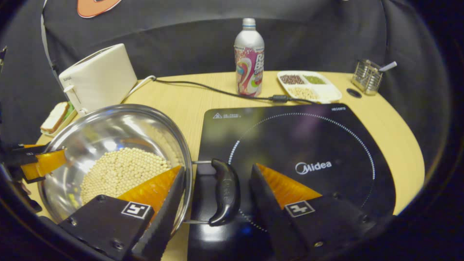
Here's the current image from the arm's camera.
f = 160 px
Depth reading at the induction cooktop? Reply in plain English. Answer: The range from the camera to the induction cooktop is 15.6cm.
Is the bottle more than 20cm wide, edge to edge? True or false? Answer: False.
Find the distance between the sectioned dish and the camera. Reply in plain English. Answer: As far as I can tell, the sectioned dish is 35.9cm from the camera.
